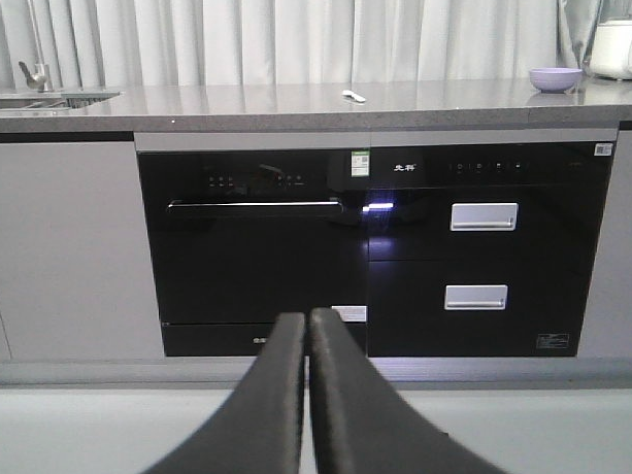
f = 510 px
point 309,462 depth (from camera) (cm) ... 129.6
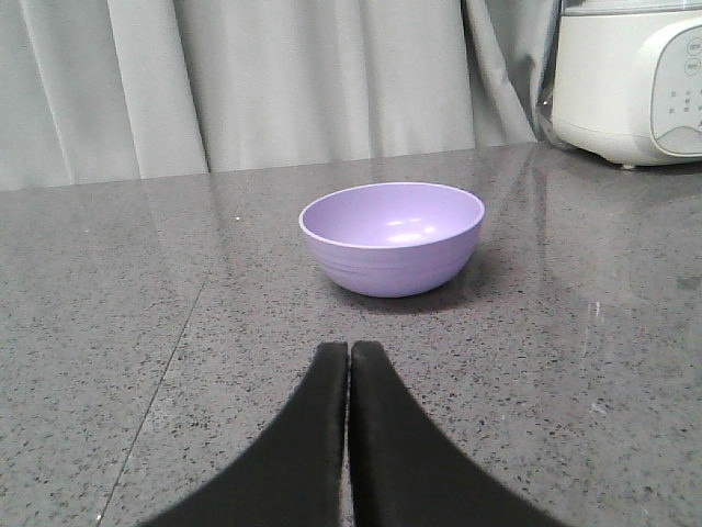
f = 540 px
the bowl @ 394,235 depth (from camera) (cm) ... 44.9
